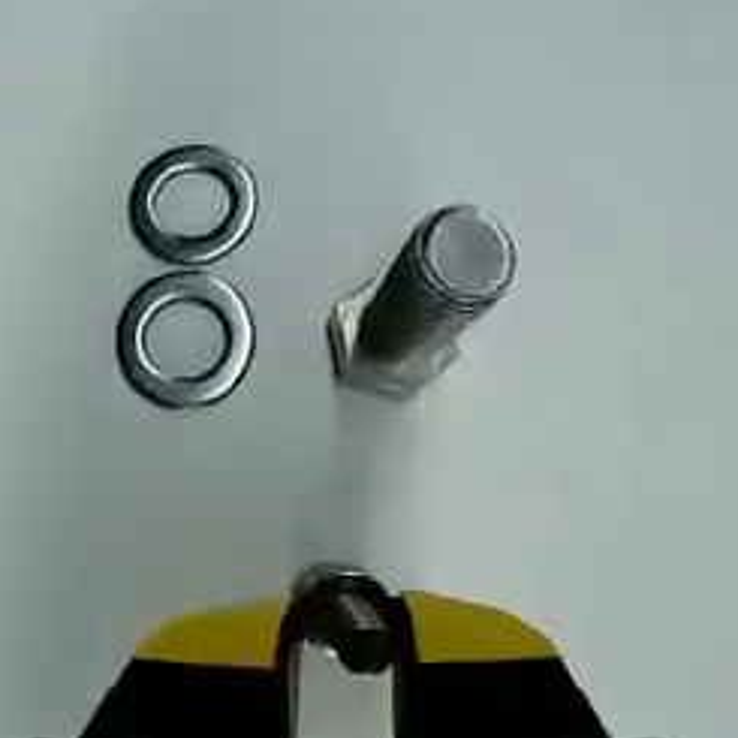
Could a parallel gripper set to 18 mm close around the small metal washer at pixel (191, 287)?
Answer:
no
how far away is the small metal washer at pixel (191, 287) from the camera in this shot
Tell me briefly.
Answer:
166 mm from the camera.
